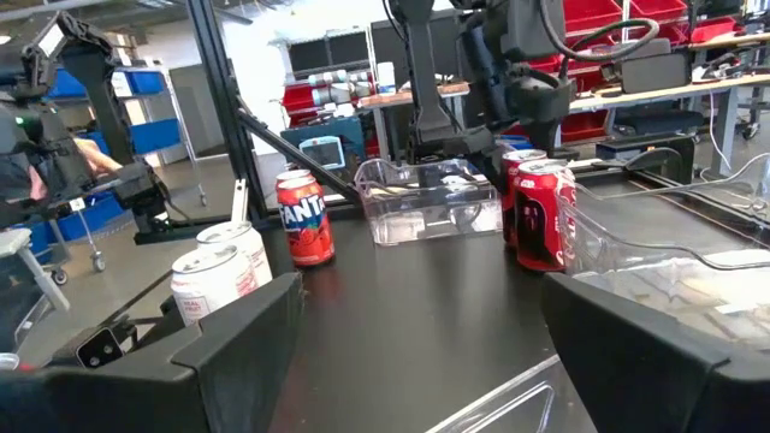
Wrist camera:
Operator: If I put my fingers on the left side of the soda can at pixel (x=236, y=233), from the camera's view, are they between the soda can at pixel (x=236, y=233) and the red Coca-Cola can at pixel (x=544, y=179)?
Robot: no
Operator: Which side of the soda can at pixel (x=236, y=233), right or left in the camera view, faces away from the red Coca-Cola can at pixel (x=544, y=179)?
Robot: left
